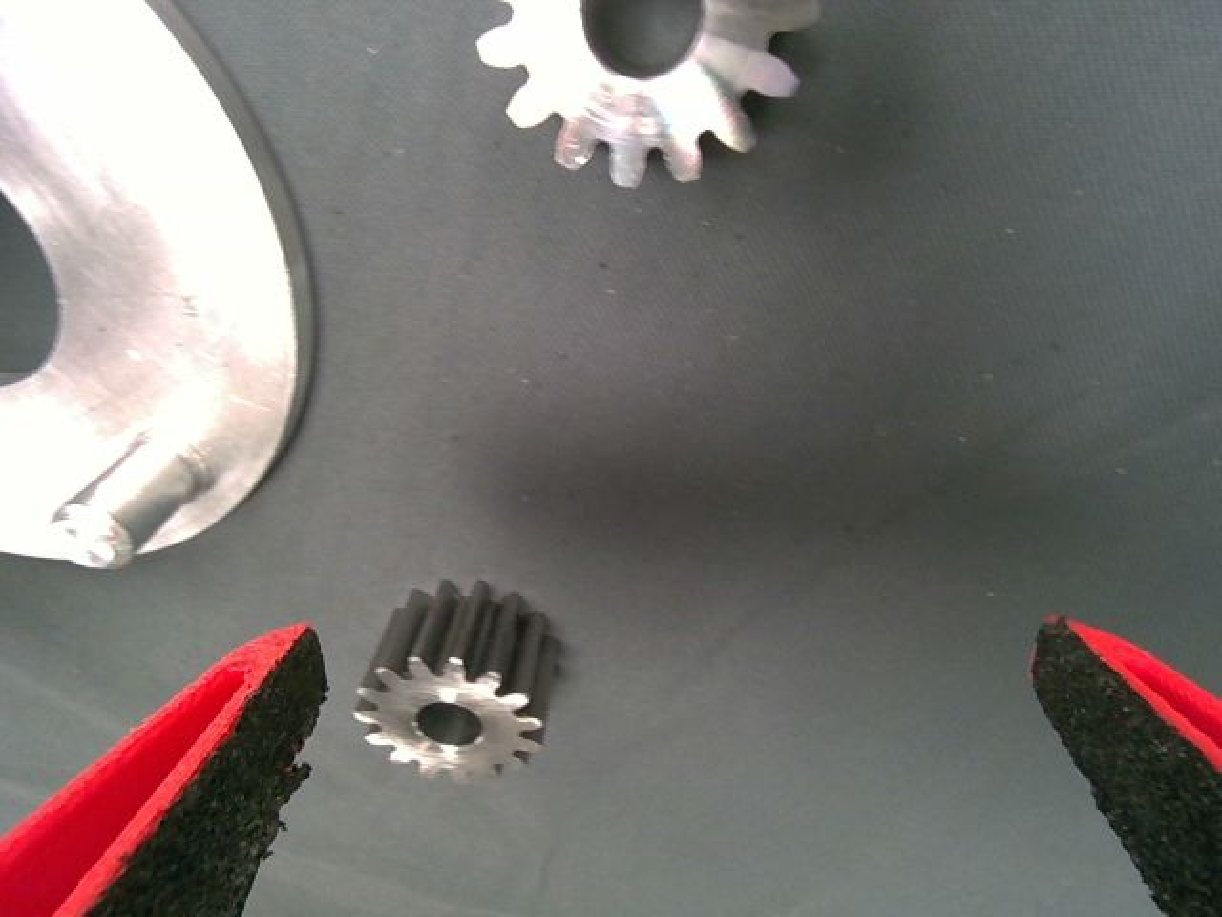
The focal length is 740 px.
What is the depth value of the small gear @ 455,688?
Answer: The camera sees the small gear @ 455,688 at a depth of 15.5 centimeters.
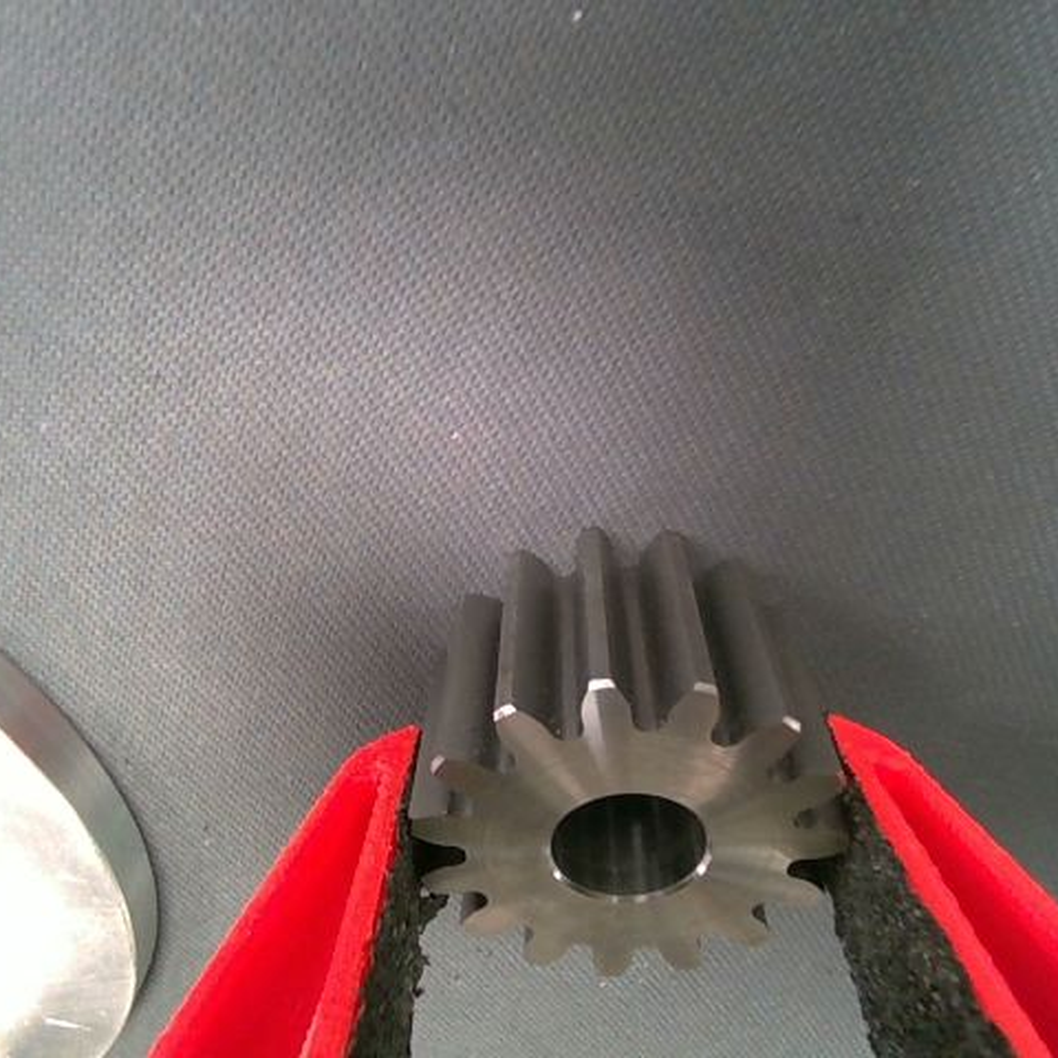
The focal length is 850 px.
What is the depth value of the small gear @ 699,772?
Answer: The camera sees the small gear @ 699,772 at a depth of 7.5 centimeters.
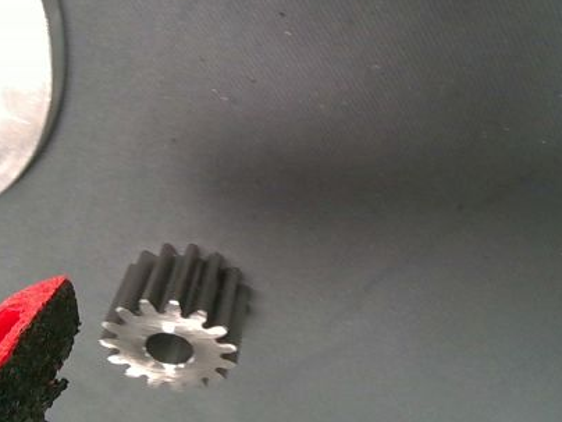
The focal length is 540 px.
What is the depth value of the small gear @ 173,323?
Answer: The camera sees the small gear @ 173,323 at a depth of 15.5 centimeters.
